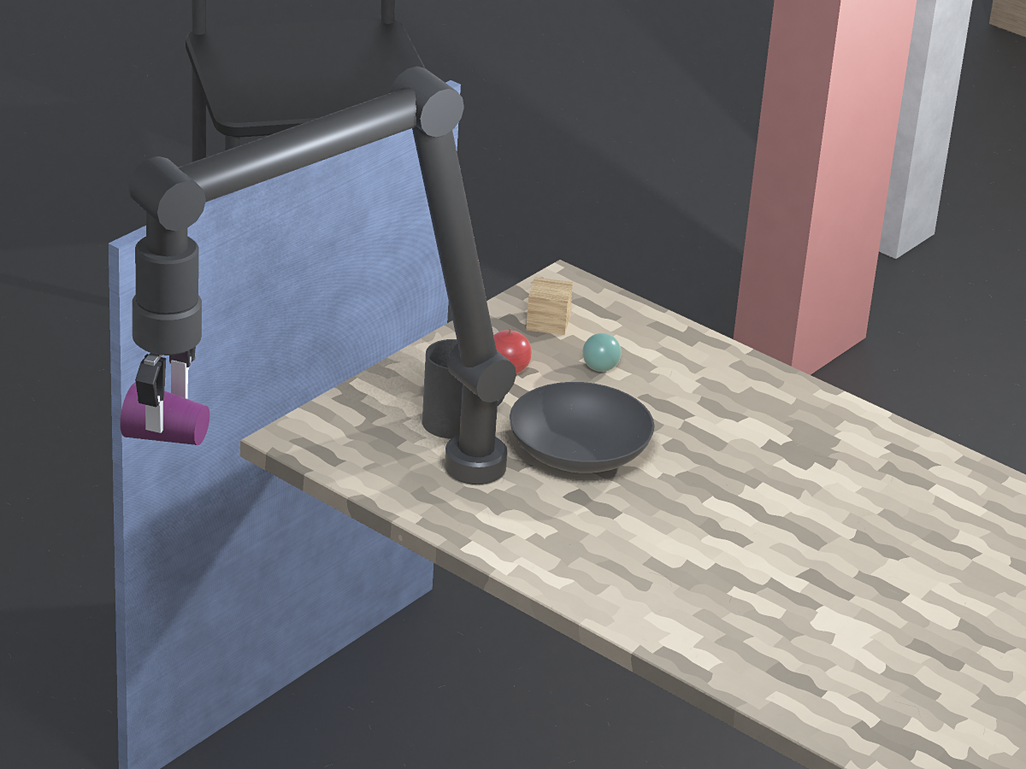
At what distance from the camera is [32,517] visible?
488.7 cm

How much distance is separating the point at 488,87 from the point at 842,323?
1.30 meters

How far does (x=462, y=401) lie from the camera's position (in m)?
3.70

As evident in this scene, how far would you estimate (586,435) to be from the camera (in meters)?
3.85

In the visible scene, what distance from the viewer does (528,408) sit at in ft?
12.61

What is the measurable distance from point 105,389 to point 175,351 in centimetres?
197.4

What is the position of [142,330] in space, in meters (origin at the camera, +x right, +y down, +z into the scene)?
(-0.437, -0.064, 3.297)

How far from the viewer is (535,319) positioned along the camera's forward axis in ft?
13.34

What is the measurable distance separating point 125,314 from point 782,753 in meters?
1.13

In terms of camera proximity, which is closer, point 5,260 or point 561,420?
point 561,420

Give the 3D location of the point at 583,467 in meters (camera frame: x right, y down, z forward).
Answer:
(0.094, 0.111, 3.721)

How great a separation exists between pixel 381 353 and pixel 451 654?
56.6cm

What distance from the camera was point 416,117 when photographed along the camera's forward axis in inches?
132.61

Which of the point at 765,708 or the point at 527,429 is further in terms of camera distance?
the point at 527,429

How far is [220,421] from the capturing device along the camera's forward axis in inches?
162.17

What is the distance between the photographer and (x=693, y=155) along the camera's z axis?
6182 mm

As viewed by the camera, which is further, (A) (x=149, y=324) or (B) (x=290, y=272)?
(B) (x=290, y=272)
